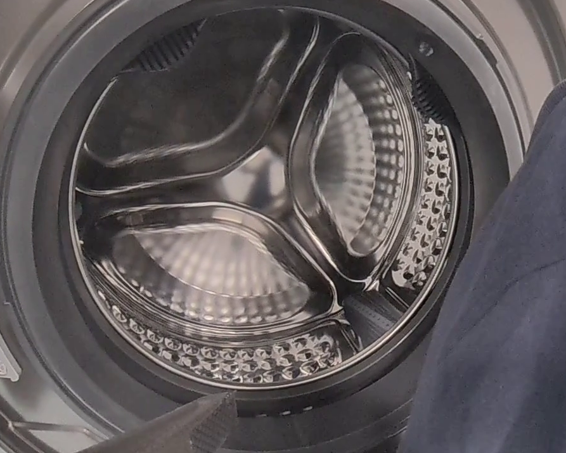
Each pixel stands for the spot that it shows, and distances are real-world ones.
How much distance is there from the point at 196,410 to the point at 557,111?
151mm

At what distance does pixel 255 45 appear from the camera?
403mm

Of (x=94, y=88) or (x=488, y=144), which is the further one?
(x=488, y=144)

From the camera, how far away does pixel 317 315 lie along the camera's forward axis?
1.715 ft

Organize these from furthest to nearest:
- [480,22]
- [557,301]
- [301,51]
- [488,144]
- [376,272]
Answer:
[376,272], [301,51], [488,144], [480,22], [557,301]

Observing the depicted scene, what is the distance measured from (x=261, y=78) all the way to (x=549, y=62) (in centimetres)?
33.0

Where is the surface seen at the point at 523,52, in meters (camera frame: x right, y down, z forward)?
(0.147, -0.117, 0.158)

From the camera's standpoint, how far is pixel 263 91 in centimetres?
40.9

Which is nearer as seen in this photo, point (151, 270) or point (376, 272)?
point (151, 270)

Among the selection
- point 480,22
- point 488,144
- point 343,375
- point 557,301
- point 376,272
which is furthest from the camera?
point 376,272

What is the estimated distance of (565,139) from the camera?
0.252 ft

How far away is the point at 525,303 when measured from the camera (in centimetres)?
7.5

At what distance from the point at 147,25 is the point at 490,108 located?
0.602 ft

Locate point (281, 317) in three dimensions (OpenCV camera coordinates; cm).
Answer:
(-0.5, 13.9, 50.8)

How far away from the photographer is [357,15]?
155 mm

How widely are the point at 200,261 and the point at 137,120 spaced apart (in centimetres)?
19.9

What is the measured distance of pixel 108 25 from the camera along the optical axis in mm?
121

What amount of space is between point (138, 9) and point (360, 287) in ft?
1.61

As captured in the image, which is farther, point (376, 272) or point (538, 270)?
point (376, 272)

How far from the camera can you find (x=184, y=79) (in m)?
0.40

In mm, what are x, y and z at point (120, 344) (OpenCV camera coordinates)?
(-119, 81, 227)

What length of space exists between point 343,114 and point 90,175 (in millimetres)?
349

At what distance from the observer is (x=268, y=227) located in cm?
46.2
